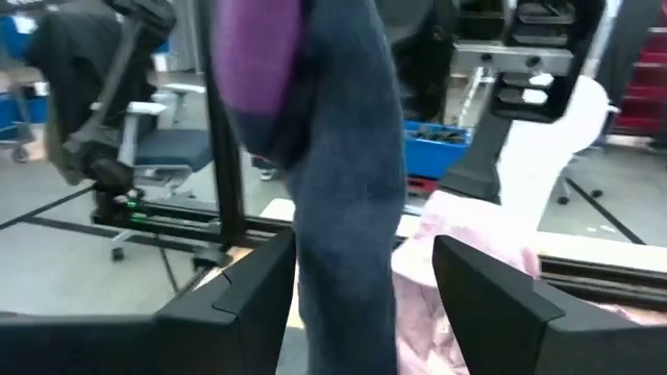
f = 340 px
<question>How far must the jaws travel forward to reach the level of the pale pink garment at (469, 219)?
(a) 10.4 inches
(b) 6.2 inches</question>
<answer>(a) 10.4 inches</answer>
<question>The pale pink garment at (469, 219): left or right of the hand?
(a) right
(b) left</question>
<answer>(a) right</answer>
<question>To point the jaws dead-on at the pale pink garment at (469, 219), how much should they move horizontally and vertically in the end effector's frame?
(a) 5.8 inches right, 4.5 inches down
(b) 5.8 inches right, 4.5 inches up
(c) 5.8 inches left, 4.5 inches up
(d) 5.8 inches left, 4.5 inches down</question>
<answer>(a) 5.8 inches right, 4.5 inches down</answer>
